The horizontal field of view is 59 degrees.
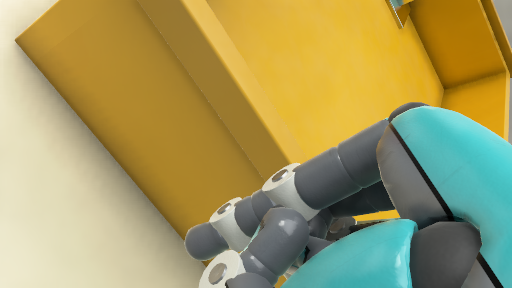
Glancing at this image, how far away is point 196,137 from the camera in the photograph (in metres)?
0.36

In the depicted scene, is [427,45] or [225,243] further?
[427,45]

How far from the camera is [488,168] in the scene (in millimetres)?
62

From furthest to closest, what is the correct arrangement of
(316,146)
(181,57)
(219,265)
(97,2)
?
(316,146) > (97,2) > (181,57) > (219,265)

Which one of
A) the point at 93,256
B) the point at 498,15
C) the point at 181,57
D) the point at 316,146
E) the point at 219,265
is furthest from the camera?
the point at 498,15

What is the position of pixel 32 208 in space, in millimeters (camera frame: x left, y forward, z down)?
(175, 357, 51)

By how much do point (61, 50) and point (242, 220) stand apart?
12.25 inches

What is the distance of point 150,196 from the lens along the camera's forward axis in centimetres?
43.6

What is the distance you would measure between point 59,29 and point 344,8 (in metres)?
0.60

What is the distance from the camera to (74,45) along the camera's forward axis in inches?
13.77

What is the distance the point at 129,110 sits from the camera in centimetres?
37.0

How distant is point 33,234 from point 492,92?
3.367 feet

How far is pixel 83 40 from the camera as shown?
342mm

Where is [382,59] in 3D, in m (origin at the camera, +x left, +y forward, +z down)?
(-0.255, 0.917, -0.170)

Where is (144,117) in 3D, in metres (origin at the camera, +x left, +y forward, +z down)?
(0.090, 0.368, -0.021)

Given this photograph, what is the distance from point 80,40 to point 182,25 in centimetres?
11.6

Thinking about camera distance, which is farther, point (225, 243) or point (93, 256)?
point (93, 256)

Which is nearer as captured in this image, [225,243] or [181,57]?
[225,243]

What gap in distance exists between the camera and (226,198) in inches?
15.32

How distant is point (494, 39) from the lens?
1.07m

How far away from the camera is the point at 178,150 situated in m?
0.38

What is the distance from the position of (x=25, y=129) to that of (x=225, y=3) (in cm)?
30.0

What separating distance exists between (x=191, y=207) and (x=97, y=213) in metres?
0.08
